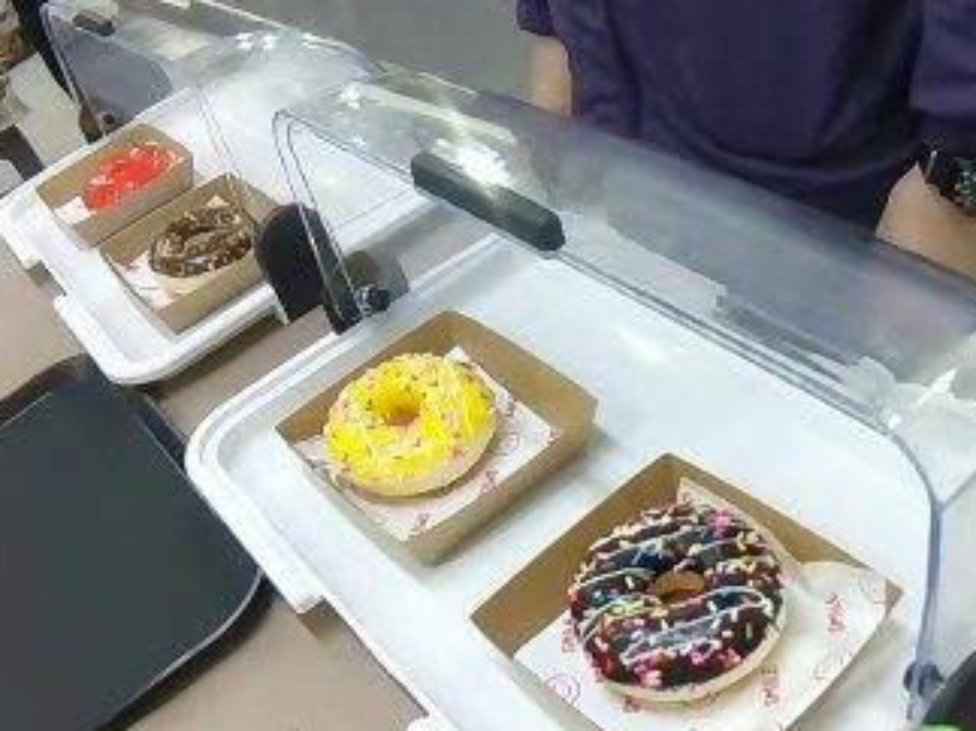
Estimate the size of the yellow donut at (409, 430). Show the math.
Real span ~ 8.8 cm
Edges: (337, 463), (488, 387)
Span in pixels = sqrt((488 - 337)**2 + (463 - 387)**2) = 169 px
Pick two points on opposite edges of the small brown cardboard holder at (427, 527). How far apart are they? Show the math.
Real span ~ 13.0 cm
Edges: (343, 505), (534, 357)
Span in pixels = sqrt((534 - 343)**2 + (505 - 357)**2) = 242 px
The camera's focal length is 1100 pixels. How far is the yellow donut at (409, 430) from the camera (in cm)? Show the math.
Depth = focal length * real span / span in pixels = 1100 * 8.8 / 169 = 57.3 cm
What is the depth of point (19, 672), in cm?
56.7
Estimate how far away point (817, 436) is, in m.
0.535
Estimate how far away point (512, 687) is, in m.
0.488
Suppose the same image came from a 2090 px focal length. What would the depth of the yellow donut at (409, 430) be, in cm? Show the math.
Depth = focal length * real span / span in pixels = 2090 * 8.8 / 169 = 108.8 cm
